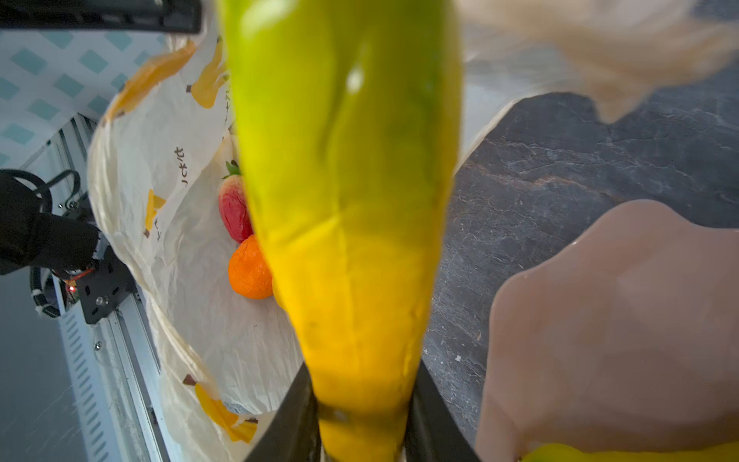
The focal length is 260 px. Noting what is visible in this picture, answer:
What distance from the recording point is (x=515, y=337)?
0.606ft

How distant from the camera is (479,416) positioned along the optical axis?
0.208 m

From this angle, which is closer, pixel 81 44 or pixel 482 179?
pixel 482 179

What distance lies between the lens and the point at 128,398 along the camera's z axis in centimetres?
29.1

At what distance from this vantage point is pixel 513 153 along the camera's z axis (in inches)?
10.53

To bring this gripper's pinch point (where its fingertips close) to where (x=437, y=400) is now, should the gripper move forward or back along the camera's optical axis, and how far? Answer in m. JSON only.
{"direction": "back", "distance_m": 0.020}

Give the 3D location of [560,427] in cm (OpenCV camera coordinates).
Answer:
(14.1, 13.6, 18.5)

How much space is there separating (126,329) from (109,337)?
25mm

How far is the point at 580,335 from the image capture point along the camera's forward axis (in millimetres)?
195

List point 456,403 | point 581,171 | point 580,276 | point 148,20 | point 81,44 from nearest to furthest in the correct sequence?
point 148,20, point 580,276, point 456,403, point 581,171, point 81,44

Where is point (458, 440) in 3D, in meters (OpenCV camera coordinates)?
(0.024, 0.050, 0.064)

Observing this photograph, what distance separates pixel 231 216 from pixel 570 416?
336 millimetres

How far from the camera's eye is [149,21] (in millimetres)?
129

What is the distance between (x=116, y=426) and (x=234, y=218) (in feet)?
0.824

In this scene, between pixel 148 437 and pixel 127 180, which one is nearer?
pixel 127 180

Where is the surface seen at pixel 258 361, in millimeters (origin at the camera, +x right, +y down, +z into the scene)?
(-100, 121, 246)

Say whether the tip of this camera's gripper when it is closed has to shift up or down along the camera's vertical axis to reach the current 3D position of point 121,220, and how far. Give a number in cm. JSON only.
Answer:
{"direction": "up", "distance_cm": 5.3}

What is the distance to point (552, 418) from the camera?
0.187 metres

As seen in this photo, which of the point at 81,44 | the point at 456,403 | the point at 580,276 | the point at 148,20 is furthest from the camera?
the point at 81,44

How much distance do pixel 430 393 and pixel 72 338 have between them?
49.1 centimetres

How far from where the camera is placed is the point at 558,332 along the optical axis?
0.640 ft

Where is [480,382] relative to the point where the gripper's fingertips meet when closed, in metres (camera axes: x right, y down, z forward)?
(0.096, 0.072, 0.120)

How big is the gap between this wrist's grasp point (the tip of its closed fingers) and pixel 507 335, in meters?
0.132

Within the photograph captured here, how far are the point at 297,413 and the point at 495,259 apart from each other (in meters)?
0.222

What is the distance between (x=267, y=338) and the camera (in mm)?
255

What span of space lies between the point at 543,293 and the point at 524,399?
0.242ft

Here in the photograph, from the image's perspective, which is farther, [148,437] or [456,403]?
[148,437]
